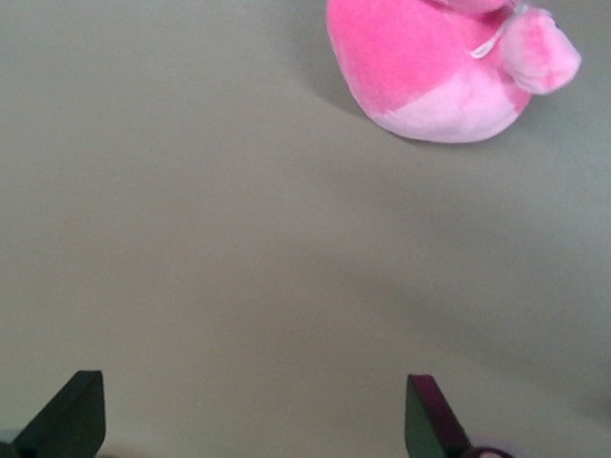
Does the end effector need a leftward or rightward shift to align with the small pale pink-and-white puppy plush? right
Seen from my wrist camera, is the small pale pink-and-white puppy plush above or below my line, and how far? 156 millimeters up
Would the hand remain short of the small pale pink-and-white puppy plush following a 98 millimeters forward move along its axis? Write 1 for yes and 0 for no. 1
